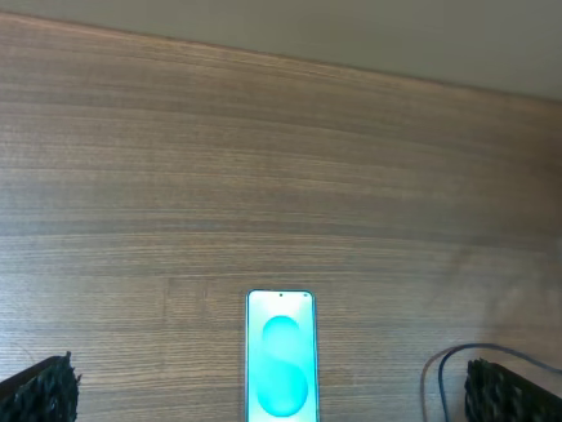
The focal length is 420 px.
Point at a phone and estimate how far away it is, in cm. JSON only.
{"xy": [282, 354], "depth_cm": 41.0}
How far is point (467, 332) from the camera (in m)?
0.48
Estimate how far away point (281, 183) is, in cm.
47.4
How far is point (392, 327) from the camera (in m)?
0.46
